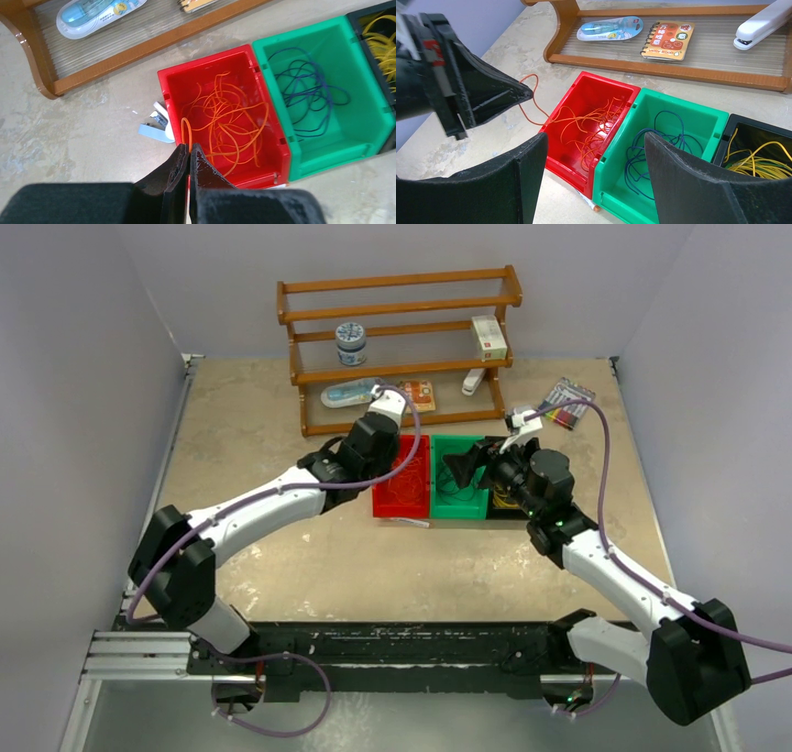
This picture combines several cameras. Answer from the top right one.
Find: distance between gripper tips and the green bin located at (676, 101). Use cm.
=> about 17.5 cm
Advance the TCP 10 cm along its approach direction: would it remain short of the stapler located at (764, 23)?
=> yes
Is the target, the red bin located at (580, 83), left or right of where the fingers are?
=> left
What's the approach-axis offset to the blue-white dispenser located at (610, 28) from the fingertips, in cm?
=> about 38.6 cm
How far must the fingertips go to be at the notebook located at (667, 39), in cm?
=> about 33.7 cm
